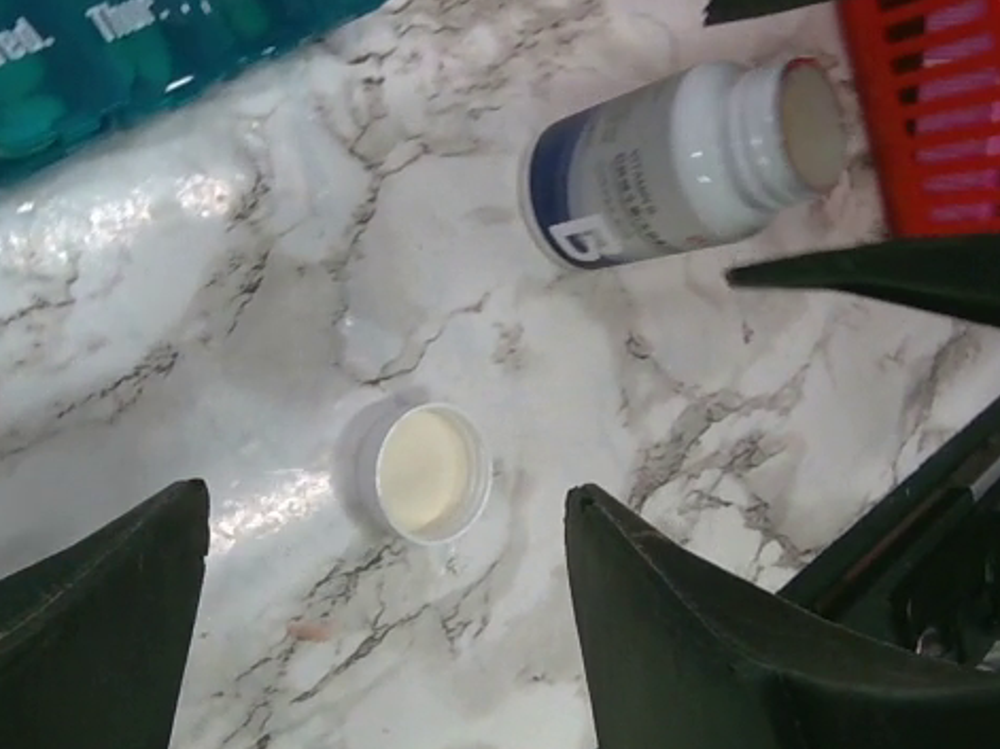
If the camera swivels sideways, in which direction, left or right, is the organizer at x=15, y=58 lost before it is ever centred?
right
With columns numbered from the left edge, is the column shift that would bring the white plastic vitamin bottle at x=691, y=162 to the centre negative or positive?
negative
